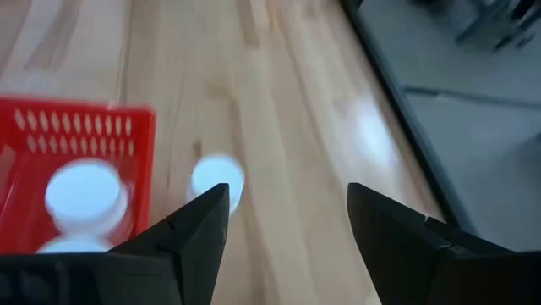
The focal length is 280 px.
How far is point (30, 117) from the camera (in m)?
0.196
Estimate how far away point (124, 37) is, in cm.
32.0
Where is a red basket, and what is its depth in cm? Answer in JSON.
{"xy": [55, 131], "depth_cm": 20.9}
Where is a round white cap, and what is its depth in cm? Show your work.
Position in the image: (218, 169)
Edge pixels: (194, 171), (242, 189)
Apparent span = √((242 - 194)² + (189 - 171)²) = 51 px
Real span ≈ 3.5 cm
Depth = focal length × real span / apparent span = 280 × 3.5 / 51 = 19.2 cm
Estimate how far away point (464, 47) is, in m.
2.801
